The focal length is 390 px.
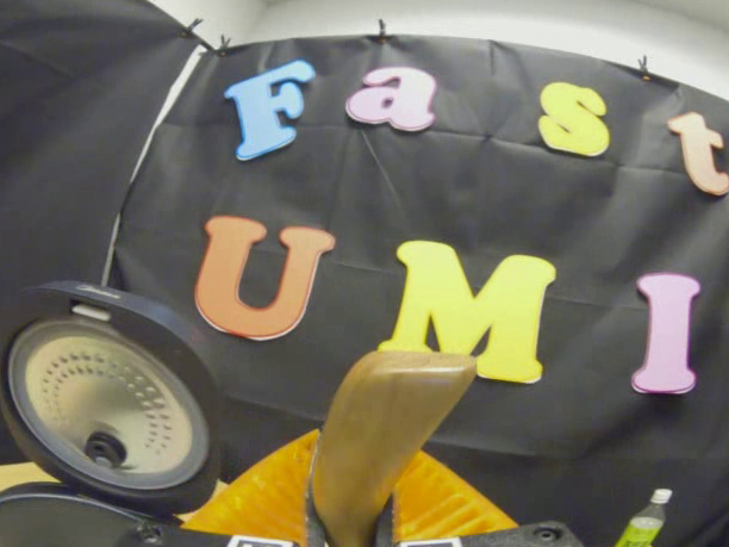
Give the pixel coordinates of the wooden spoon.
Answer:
(375, 431)

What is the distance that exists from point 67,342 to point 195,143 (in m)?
0.765

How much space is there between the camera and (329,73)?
945 mm

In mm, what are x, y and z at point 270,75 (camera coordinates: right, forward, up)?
(-246, 892, 615)

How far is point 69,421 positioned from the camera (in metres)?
0.245

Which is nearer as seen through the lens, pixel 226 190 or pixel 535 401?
pixel 535 401

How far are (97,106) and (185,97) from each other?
27.4cm

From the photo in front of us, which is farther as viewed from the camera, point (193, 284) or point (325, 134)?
point (325, 134)

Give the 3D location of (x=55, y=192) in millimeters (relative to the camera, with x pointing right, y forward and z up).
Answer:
(-773, 707, 243)

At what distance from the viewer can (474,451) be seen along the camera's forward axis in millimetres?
672

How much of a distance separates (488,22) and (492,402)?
1421 mm

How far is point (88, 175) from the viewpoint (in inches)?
29.06

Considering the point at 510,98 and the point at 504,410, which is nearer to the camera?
the point at 504,410

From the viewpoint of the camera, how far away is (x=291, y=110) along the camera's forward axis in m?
0.876

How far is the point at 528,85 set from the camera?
87.8 centimetres

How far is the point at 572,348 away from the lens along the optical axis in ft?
2.303

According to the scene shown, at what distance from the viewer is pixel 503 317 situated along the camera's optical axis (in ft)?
2.501

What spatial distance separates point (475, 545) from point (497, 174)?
900mm
